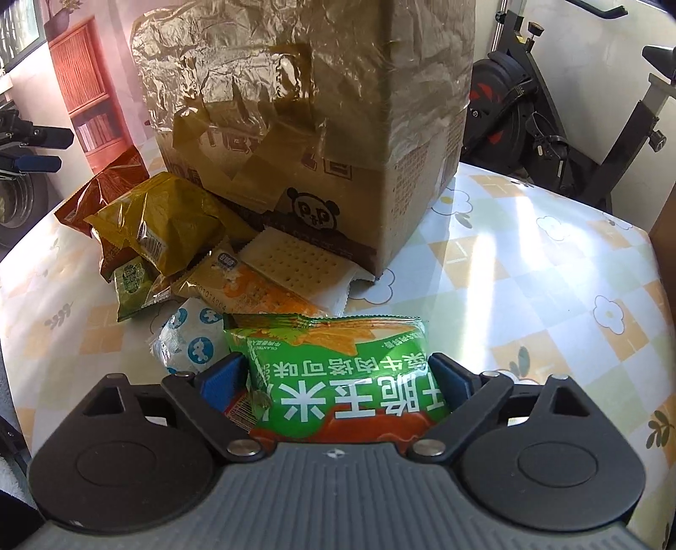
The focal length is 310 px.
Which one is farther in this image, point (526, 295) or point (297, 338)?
point (526, 295)

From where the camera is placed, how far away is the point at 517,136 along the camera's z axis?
0.863 m

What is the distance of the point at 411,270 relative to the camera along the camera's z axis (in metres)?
0.251

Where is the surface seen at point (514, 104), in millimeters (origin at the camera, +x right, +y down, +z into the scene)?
(593, -578, 805)

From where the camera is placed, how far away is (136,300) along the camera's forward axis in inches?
9.05

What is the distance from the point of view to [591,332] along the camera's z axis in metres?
0.192

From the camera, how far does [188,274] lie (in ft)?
0.687

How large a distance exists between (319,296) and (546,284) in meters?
0.195

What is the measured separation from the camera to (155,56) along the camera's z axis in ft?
0.637

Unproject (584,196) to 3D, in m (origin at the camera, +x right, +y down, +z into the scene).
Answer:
(0.714, -0.236, 0.671)

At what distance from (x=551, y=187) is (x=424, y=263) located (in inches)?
31.03

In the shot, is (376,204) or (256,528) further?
(376,204)

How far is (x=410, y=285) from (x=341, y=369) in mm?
146

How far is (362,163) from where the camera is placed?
0.172 metres

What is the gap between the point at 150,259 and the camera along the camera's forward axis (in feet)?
0.688

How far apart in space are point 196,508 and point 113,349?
9.56 inches

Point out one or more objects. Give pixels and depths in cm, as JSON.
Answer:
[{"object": "box", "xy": [304, 127], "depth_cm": 17.4}, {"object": "exercise bike", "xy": [549, 127], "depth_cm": 59.6}, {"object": "white-and-blue pouch", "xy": [190, 339], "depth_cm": 17.4}, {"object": "reddish-brown bag", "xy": [97, 191], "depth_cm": 25.7}, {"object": "cracker pack", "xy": [292, 262], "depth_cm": 23.9}, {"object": "mustard-yellow bag", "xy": [165, 224], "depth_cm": 20.2}]

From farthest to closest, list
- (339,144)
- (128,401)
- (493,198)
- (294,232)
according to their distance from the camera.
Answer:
(493,198), (294,232), (339,144), (128,401)
